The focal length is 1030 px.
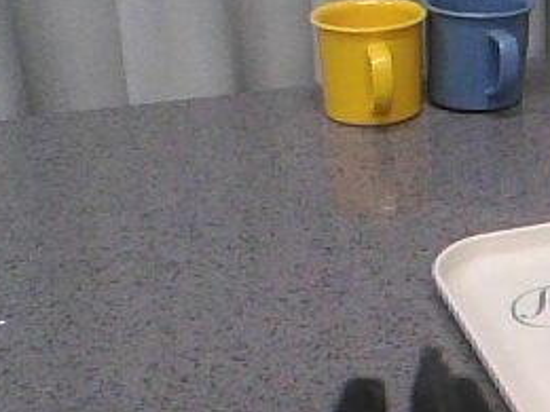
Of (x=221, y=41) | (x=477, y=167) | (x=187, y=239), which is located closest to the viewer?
(x=187, y=239)

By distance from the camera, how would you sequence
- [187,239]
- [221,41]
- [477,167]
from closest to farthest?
[187,239] → [477,167] → [221,41]

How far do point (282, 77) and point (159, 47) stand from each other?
0.09 m

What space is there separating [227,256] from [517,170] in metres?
0.18

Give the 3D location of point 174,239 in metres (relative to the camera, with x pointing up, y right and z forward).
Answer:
(-0.018, -0.052, 0.559)

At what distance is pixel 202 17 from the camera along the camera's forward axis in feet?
2.44

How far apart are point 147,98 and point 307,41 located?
123mm

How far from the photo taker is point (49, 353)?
1.538ft

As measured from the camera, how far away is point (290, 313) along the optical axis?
47.7 centimetres

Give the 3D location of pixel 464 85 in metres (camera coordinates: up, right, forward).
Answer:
(0.081, 0.126, 0.684)

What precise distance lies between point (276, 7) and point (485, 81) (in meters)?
0.17

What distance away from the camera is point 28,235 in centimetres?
58.2

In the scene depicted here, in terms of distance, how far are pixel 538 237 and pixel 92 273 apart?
0.22 metres

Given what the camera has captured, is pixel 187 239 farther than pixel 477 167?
No

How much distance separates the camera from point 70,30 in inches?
29.44

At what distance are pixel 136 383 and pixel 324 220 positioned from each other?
0.536 ft

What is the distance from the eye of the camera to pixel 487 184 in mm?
586

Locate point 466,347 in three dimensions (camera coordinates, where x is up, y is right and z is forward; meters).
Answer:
(-0.061, 0.081, 0.437)

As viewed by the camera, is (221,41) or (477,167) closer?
(477,167)

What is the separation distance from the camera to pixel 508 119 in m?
0.68

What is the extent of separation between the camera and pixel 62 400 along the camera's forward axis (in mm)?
435

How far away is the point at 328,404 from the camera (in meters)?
0.42
